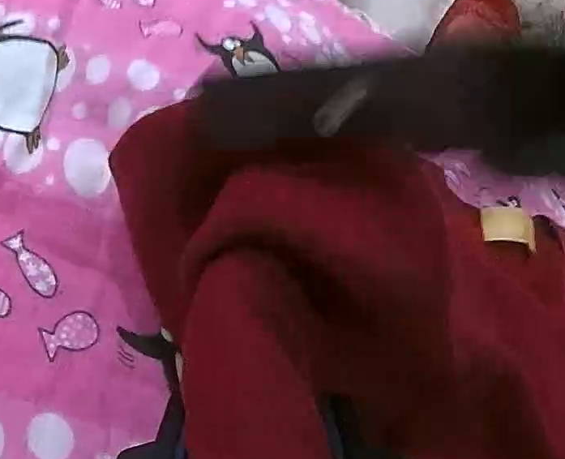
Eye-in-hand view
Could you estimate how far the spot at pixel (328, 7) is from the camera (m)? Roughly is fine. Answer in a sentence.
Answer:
The scene depth at the spot at pixel (328, 7) is 0.36 metres.
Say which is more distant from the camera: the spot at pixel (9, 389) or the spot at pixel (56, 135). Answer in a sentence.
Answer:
When the spot at pixel (9, 389) and the spot at pixel (56, 135) are compared by camera distance, the farther is the spot at pixel (56, 135).
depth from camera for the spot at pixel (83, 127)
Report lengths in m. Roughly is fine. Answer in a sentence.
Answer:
The scene depth at the spot at pixel (83, 127) is 0.17 metres.
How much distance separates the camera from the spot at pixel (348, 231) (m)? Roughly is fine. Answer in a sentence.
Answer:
In this image, the depth of the spot at pixel (348, 231) is roughly 0.12 metres.
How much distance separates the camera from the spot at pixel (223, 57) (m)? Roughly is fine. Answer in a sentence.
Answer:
The spot at pixel (223, 57) is at a depth of 0.21 metres.
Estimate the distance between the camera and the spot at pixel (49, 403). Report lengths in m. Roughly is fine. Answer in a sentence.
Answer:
The range from the camera to the spot at pixel (49, 403) is 0.12 metres.
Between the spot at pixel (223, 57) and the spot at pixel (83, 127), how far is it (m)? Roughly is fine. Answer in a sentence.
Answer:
Going straight from the spot at pixel (83, 127) to the spot at pixel (223, 57) covers 0.07 metres.
